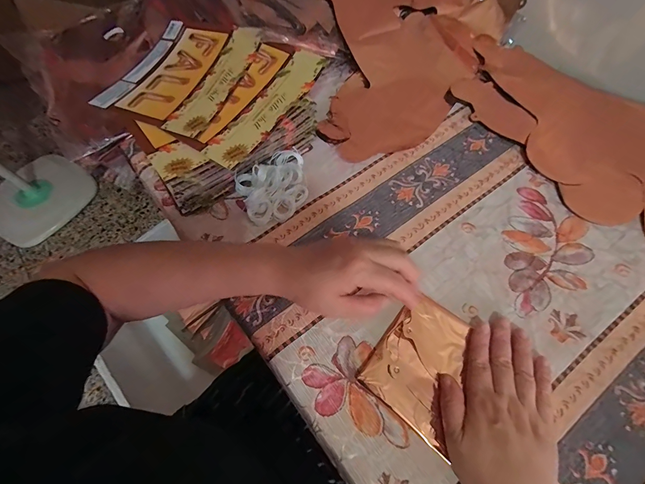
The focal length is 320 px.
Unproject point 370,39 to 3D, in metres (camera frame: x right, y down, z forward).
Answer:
(0.074, -0.309, 0.486)

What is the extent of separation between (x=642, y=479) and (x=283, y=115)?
49.2 cm

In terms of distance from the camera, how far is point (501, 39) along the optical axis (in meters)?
0.515

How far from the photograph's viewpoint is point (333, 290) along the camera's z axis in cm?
28.6

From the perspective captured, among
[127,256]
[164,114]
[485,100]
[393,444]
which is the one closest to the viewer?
[393,444]

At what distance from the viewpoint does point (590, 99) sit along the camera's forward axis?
0.447m

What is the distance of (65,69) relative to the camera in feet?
1.528

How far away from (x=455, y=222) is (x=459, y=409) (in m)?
0.208

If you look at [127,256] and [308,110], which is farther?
[308,110]

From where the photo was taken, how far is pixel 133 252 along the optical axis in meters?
0.327

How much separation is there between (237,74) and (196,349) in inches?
33.00

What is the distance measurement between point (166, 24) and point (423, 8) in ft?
1.306

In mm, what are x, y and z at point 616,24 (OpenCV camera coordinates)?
(394, -291, 426)

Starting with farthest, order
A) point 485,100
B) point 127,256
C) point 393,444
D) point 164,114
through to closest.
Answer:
point 485,100
point 164,114
point 127,256
point 393,444

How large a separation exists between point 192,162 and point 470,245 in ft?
1.099

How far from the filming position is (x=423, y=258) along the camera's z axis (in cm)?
37.1

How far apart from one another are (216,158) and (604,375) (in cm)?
45.6

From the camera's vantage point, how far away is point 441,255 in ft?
1.222

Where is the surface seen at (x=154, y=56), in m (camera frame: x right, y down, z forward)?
(-0.235, -0.259, 0.446)

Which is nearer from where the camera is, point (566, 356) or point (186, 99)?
point (566, 356)

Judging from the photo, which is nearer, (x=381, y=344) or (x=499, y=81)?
(x=381, y=344)

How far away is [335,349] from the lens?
1.088 feet

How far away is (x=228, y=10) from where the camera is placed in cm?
44.8
